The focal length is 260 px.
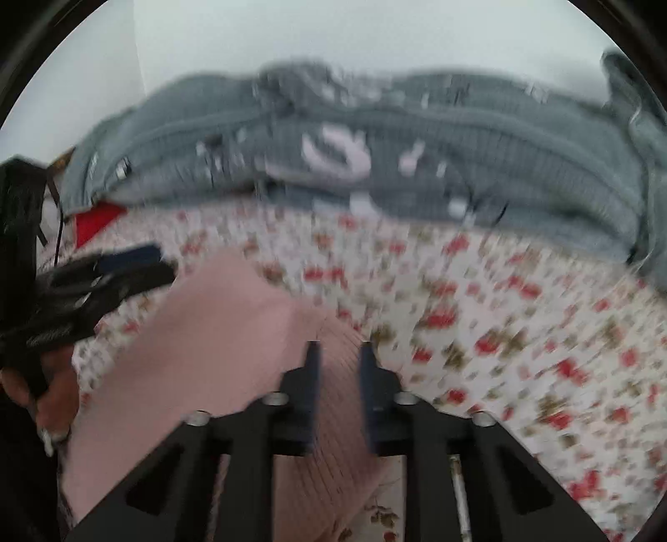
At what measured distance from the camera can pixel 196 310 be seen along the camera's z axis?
0.171 metres

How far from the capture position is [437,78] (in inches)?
12.95

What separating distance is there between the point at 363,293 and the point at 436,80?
1.304 ft

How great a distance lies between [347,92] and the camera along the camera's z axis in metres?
0.330

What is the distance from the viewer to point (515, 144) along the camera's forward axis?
0.203m

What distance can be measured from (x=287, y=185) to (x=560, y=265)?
38.6 centimetres

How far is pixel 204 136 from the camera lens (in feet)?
1.162

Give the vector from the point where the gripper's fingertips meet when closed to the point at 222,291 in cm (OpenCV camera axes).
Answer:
(-8.9, -3.1, 5.2)

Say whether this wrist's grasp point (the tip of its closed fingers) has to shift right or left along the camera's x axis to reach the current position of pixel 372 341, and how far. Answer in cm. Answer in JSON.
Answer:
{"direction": "right", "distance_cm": 2.6}

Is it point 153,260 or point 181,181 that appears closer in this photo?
point 153,260

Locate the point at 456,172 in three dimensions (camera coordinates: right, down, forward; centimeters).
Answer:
(13.6, -12.9, 25.5)

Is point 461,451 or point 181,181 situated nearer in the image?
point 461,451

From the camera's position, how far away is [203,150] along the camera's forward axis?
1.200 feet

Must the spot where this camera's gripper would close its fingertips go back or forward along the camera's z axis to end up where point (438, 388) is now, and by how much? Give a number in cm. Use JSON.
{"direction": "forward", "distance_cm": 3.1}

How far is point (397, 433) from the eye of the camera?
6.8cm

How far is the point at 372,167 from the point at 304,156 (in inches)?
3.54

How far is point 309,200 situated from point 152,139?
364 mm

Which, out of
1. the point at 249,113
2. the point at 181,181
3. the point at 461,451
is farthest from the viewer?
the point at 181,181

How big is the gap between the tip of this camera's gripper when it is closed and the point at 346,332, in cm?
1.6

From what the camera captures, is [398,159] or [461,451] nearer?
[461,451]

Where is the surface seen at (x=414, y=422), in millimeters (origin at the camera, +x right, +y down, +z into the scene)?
(23, 42, 67)

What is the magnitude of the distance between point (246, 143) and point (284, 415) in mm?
373

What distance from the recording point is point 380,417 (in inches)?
2.93

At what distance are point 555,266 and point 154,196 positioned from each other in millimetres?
739

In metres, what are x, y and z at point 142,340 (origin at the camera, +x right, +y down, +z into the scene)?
(-0.154, 0.044, 0.155)

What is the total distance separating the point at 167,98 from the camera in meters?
0.357

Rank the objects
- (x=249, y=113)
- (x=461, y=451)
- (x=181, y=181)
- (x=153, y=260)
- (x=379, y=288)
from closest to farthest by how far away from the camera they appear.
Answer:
(x=461, y=451)
(x=153, y=260)
(x=379, y=288)
(x=249, y=113)
(x=181, y=181)
